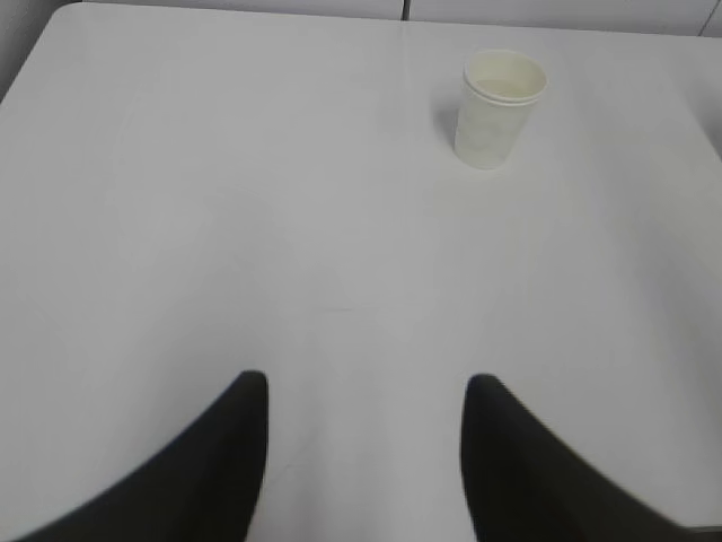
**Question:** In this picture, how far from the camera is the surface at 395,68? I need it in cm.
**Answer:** 61

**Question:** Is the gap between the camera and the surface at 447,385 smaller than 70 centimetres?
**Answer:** yes

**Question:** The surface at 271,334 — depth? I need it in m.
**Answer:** 0.39

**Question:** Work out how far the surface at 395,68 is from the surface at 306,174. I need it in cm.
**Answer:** 19

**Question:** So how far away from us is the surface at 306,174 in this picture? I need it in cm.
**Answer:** 49

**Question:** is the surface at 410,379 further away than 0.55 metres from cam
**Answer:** no

